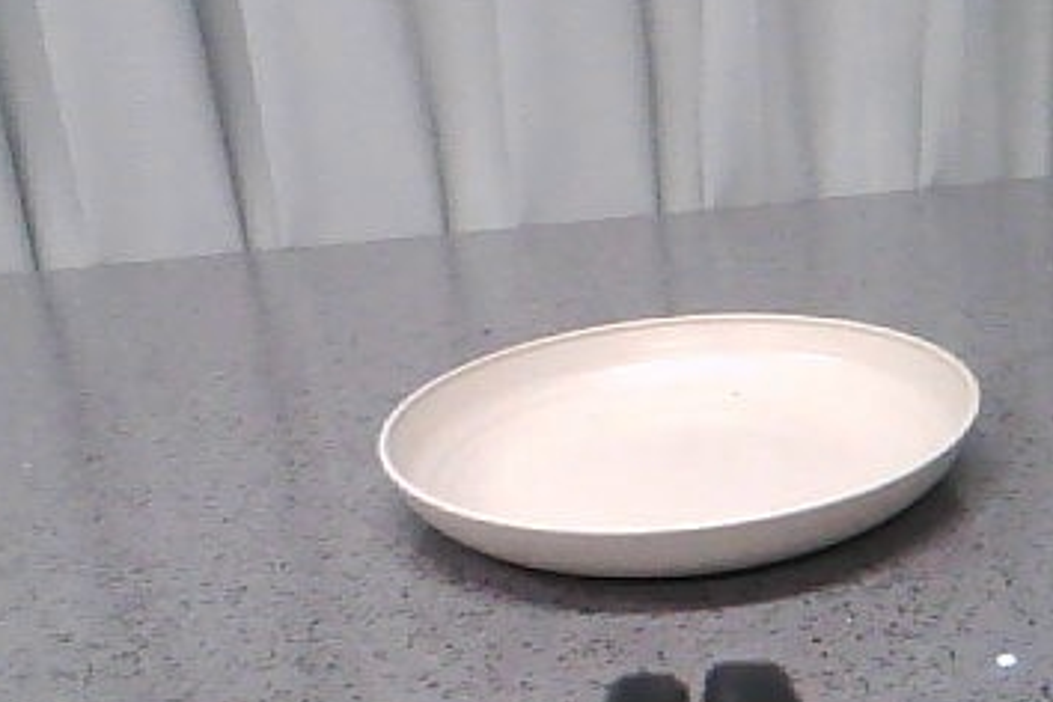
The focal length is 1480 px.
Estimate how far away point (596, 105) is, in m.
0.882
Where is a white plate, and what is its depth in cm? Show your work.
Pixel: (745, 438)
Edge pixels: (386, 467), (970, 425)
Size in the image = √((970 − 386)² + (467 − 425)²) = 586 px
Real size ≈ 18.5 cm
Distance from the camera = focal length × real size ÷ size in the image = 1480 × 18.5 ÷ 586 = 46.7 cm
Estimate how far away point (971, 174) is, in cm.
91.4
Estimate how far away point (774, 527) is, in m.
0.404
